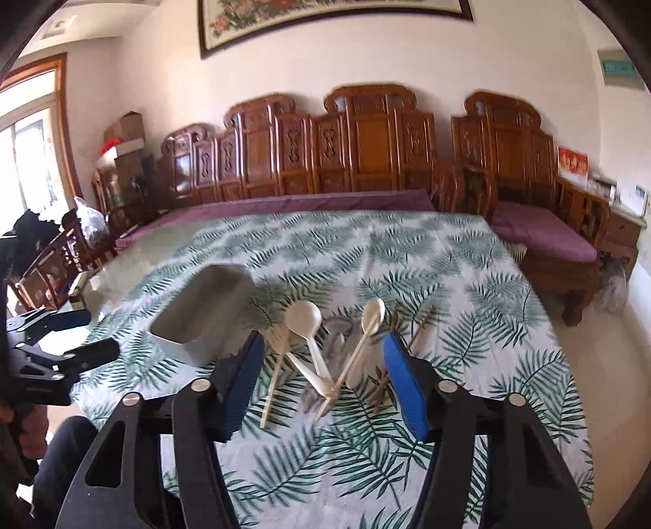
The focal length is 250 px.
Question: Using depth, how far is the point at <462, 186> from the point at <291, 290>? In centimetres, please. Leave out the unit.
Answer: 65.1

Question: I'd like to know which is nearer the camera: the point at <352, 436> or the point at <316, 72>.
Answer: point at <352, 436>

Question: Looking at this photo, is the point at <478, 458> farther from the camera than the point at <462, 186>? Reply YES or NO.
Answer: NO

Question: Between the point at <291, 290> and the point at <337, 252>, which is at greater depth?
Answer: point at <337, 252>

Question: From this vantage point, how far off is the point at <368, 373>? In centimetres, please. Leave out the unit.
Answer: 30.1

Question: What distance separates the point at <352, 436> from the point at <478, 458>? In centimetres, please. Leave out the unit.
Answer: 14.7

